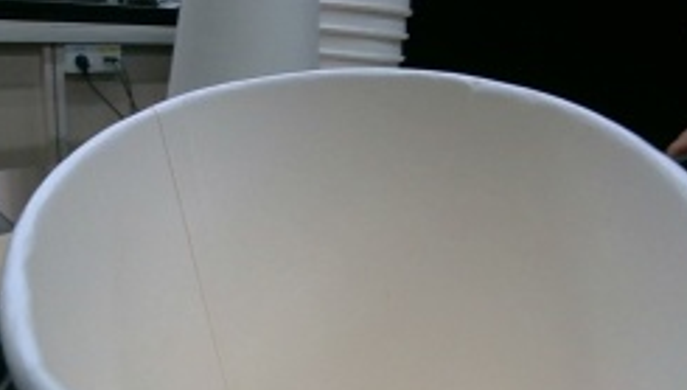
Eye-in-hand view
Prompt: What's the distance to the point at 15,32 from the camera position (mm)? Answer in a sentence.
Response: The point at 15,32 lies at roughly 1517 millimetres from the camera.

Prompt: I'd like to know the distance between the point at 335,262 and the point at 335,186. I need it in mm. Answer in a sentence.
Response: distance from the point at 335,262 to the point at 335,186 is roughly 16 millimetres

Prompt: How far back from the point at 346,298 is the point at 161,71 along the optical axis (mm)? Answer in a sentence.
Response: From the viewpoint, the point at 161,71 is farther than the point at 346,298 by approximately 1828 millimetres.

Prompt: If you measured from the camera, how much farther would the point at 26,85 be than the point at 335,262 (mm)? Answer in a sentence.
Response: Seen from the camera, the point at 26,85 lies further off than the point at 335,262 by about 1525 millimetres.

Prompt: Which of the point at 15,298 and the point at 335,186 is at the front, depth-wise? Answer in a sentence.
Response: Of the point at 335,186 and the point at 15,298, the one nearer the lens is the point at 15,298.

